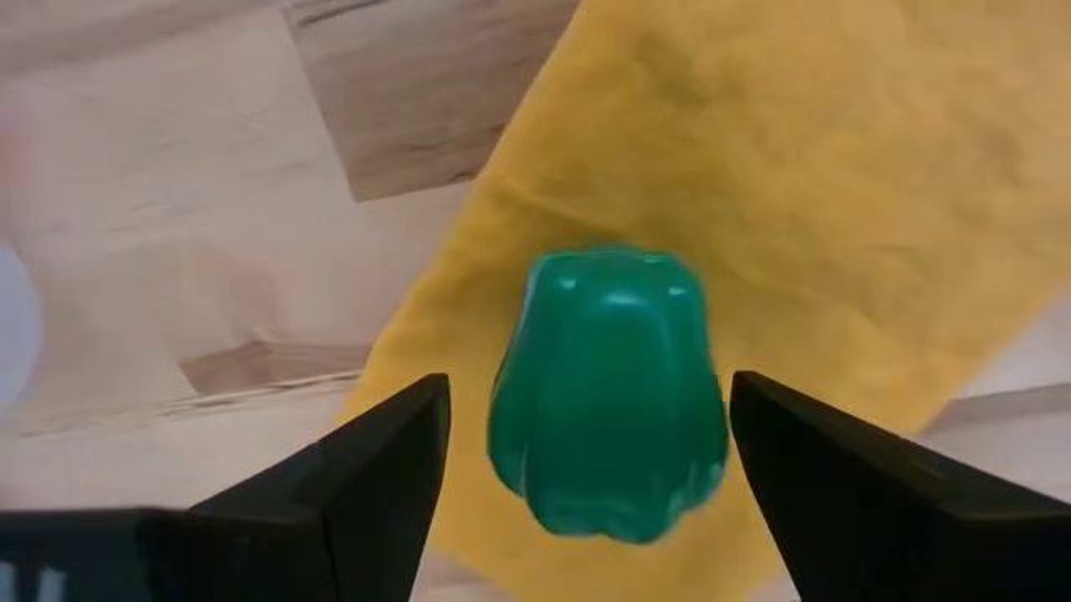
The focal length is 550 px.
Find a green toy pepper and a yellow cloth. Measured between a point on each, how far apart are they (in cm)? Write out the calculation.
Green toy pepper: pixel (608, 433), depth ≈ 9.4 cm
Yellow cloth: pixel (815, 142), depth ≈ 10.0 cm
Offset across the image ≈ 6.5 cm
Depth offset = 10.0 − 9.4 = 0.6 cm
Total distance = √(offset across the image² + depth offset²) = √(6.5² + 0.6²) = 6.5 cm
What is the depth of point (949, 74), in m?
0.095
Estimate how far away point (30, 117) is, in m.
0.109
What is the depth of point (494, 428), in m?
0.105
